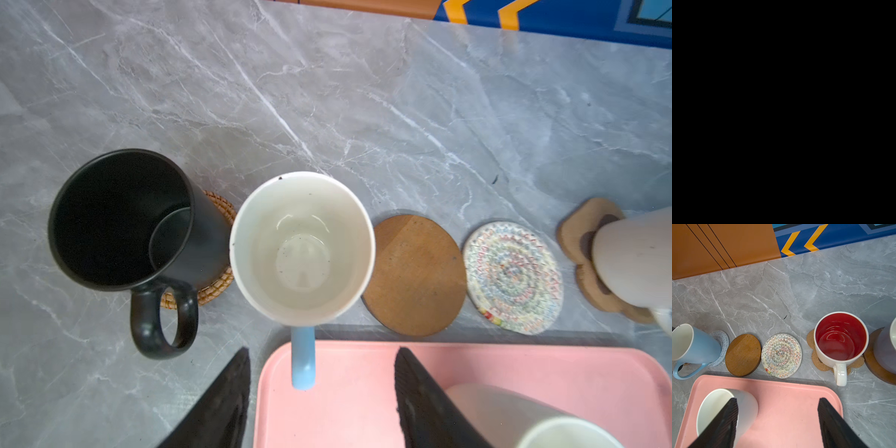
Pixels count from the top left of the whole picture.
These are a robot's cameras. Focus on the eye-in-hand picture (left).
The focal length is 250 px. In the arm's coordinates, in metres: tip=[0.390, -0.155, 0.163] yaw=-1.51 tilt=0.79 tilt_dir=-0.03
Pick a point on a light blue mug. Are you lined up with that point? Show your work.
Light blue mug: at (302, 248)
Spot straight below the gripper: (313, 347)
Error right in the image ≈ -0.006 m
Error up in the image ≈ 0.069 m
Image right, in the arm's axes = (cos(yaw), sin(yaw)) = (cos(-1.51), sin(-1.51)) = (0.061, -0.998)
Image up, in the arm's axes = (-sin(yaw), cos(yaw)) = (0.998, 0.061)
Move = error right * image right + error up * image up = -0.006 * (0.061, -0.998) + 0.069 * (0.998, 0.061) = (0.068, 0.010) m
New position = tip + move = (0.390, -0.155) + (0.068, 0.010) = (0.458, -0.145) m
Length of the move = sqrt(0.068^2 + 0.010^2) = 0.069 m
Lined up (within 0.02 m)? 0.069 >= 0.02, so no
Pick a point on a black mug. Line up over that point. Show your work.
Black mug: at (121, 216)
Spot straight below the gripper: (313, 347)
Error right in the image ≈ -0.142 m
Error up in the image ≈ 0.081 m
Image right, in the arm's axes = (cos(yaw), sin(yaw)) = (cos(-1.51), sin(-1.51)) = (0.061, -0.998)
Image up, in the arm's axes = (-sin(yaw), cos(yaw)) = (0.998, 0.061)
Move = error right * image right + error up * image up = -0.142 * (0.061, -0.998) + 0.081 * (0.998, 0.061) = (0.072, 0.147) m
New position = tip + move = (0.390, -0.155) + (0.072, 0.147) = (0.462, -0.008) m
Length of the move = sqrt(0.072^2 + 0.147^2) = 0.164 m
Already lined up (within 0.02 m)? 0.164 >= 0.02, so no
